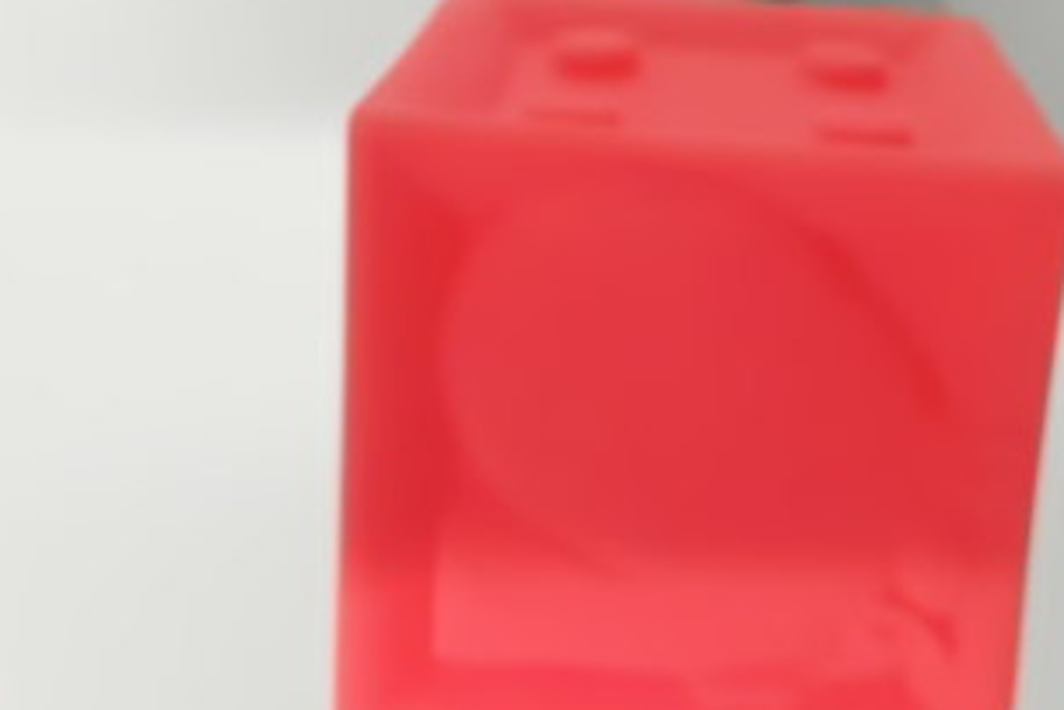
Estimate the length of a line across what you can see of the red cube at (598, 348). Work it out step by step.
True size ≈ 5.3 cm
Edges: (351, 331), (1043, 379)
Size in pixels = √((1043 − 351)² + (379 − 331)²) = 694 px
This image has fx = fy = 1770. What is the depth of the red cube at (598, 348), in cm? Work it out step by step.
Distance from the camera = focal length × true size ÷ size in pixels = 1770 × 5.3 ÷ 694 = 13.5 cm
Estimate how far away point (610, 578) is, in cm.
14.2
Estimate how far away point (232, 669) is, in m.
0.269
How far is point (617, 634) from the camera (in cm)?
14.3
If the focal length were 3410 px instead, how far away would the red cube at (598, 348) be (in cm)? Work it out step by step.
Distance from the camera = focal length × true size ÷ size in pixels = 3410 × 5.3 ÷ 694 = 26.0 cm
